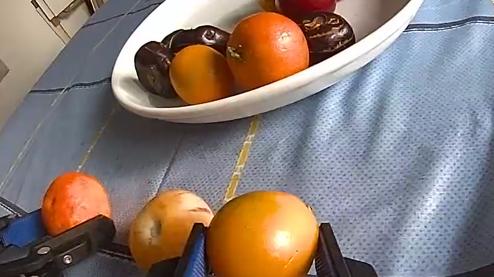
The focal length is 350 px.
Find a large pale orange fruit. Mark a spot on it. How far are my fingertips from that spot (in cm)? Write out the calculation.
Where the fingertips would meet: at (266, 241), depth: about 12.9 cm
Large pale orange fruit: at (262, 238), depth: about 10.2 cm
Forward = object depth - fingertip depth = 10.2 - 12.9 = -2.7 cm
Right of the fingertips: about -0.1 cm
Down from the fingertips: about -0.9 cm
Distance = sqrt(forward^2 + right^2 + down^2) = sqrt((-2.7)^2 + (-0.1)^2 + (-0.9)^2) = 2.8 cm
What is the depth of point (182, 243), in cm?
13.9
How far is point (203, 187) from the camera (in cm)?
19.2
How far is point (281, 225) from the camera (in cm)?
10.5
